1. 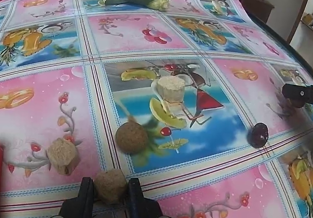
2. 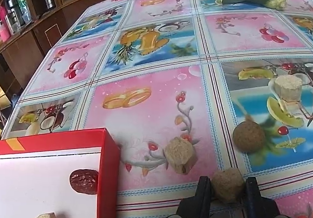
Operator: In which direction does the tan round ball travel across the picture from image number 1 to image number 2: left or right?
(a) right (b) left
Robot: a
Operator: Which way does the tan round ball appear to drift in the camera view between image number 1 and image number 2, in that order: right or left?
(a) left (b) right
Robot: b
